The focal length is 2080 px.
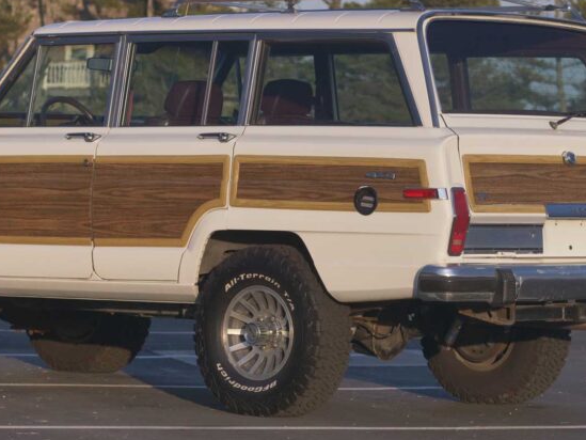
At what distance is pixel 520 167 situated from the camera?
413 inches

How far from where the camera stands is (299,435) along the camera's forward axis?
10.4 metres

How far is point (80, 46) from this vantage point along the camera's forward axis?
39.5 feet

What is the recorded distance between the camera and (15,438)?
10.1 meters

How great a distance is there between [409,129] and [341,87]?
762 mm

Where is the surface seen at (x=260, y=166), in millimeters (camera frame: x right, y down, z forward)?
(-167, -282, 10849)

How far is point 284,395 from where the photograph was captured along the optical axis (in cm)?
1078

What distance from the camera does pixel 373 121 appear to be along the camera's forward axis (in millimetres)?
10817

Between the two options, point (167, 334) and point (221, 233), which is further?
point (167, 334)

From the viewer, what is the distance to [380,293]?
1047cm

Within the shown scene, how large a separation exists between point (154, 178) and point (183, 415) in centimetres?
129

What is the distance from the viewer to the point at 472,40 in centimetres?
1112

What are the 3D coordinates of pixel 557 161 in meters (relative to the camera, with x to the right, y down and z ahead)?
(1.35, -0.30, 10.66)

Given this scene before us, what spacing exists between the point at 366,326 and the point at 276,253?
2.68 feet

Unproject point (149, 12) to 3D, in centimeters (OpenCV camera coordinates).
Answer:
(-480, -697, 6956)

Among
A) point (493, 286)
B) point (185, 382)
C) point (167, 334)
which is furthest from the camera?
point (167, 334)

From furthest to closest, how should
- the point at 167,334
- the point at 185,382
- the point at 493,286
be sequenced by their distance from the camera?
the point at 167,334, the point at 185,382, the point at 493,286

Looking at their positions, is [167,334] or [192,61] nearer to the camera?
[192,61]

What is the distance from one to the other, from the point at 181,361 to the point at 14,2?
62.9 meters

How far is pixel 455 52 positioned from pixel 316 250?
133 cm

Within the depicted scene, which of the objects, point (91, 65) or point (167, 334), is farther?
point (167, 334)

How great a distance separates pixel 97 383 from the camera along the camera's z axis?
12.7 m

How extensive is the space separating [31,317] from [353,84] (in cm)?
287
